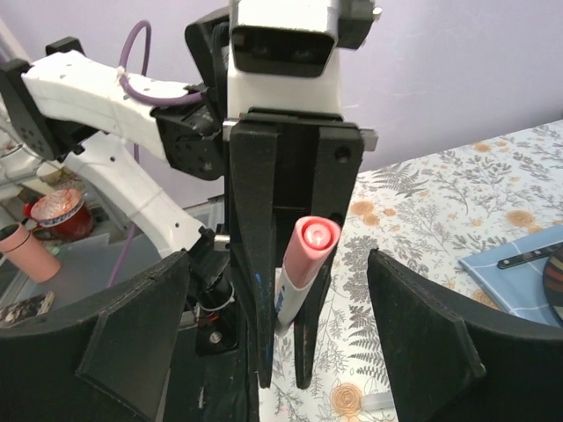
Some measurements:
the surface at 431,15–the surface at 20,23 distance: 70.8 centimetres
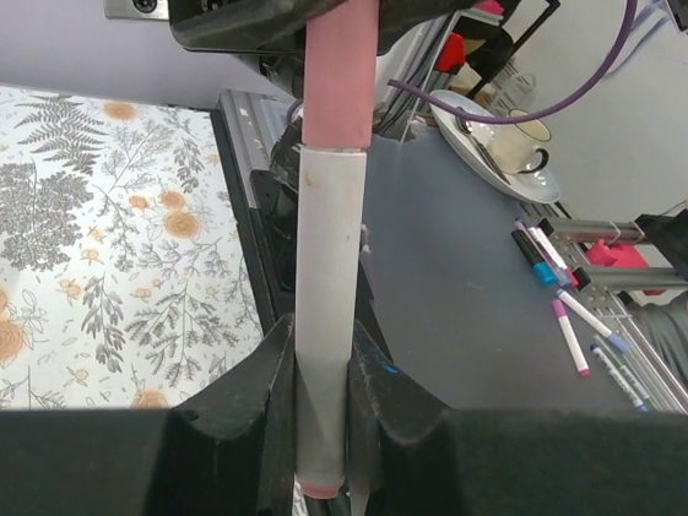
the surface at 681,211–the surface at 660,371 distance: 37.0 centimetres
